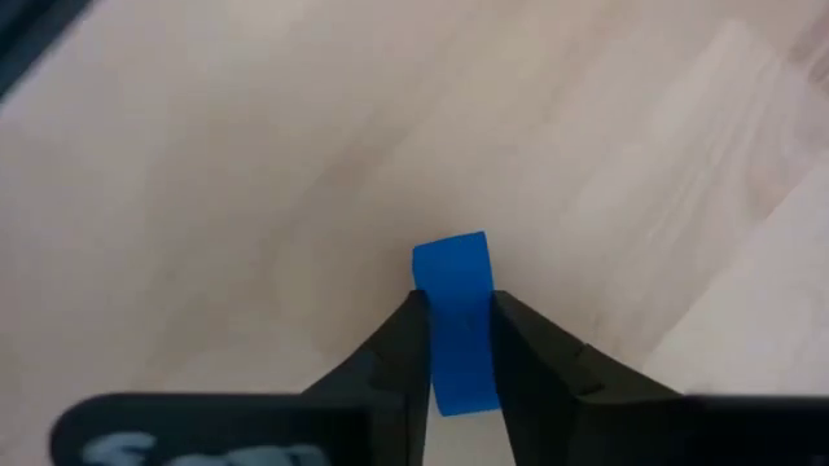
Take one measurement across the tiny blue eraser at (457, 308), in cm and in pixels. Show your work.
Real size ≈ 4.7 cm
Edge pixels: (447, 238), (472, 412)
Size in the image = sqrt((472 - 447)^2 + (412 - 238)^2) = 176 px
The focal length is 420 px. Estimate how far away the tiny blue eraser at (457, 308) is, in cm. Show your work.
Depth = focal length * real size / size in the image = 420 * 4.7 / 176 = 11.2 cm
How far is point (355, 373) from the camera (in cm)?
6.4
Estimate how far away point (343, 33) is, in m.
0.12
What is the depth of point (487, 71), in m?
0.12
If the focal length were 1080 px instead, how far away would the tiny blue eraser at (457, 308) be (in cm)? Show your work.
Depth = focal length * real size / size in the image = 1080 * 4.7 / 176 = 28.8 cm
